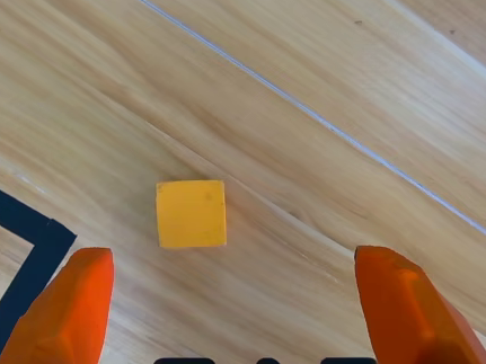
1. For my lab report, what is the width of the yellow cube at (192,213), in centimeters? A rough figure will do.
Around 4 centimeters across.
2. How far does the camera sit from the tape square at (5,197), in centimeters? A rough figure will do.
Around 28 centimeters.
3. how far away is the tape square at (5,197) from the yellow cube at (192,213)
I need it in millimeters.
About 124 millimeters, straight-line.
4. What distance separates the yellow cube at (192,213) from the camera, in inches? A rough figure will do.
Approximately 10 inches.
